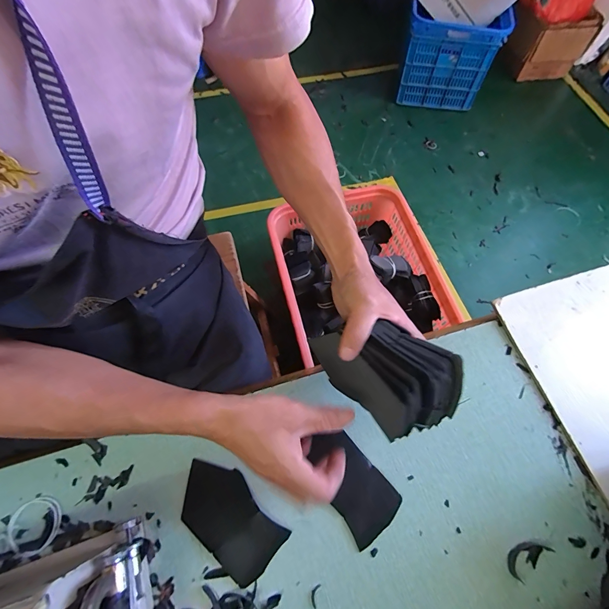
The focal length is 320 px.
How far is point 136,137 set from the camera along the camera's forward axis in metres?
0.21

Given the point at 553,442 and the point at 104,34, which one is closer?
the point at 104,34

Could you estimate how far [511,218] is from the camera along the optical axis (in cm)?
153.1

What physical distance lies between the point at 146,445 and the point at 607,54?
2.93 meters

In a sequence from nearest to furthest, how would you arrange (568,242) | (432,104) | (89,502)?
1. (89,502)
2. (568,242)
3. (432,104)

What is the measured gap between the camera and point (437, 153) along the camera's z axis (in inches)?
69.03

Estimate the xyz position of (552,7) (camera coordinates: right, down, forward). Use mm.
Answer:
(1326, -1589, 1721)

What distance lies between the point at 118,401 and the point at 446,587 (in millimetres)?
397

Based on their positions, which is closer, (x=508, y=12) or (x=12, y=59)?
(x=12, y=59)

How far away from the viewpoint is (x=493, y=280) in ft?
4.59

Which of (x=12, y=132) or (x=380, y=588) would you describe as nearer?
(x=12, y=132)

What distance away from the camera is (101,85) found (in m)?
0.17

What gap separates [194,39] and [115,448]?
0.44m

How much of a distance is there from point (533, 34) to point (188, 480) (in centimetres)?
259.5

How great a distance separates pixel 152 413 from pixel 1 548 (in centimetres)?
31.2

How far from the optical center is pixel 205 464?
0.40 metres

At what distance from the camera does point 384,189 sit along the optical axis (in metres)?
1.18

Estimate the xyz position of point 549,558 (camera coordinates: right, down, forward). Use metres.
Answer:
(0.275, 0.285, 0.361)

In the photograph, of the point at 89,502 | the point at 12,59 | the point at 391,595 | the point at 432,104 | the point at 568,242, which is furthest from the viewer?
the point at 432,104

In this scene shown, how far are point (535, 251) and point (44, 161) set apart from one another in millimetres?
1738

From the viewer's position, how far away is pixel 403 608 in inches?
13.72

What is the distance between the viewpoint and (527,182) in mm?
1635

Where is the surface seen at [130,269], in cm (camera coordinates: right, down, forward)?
(-15.5, -3.1, 28.7)
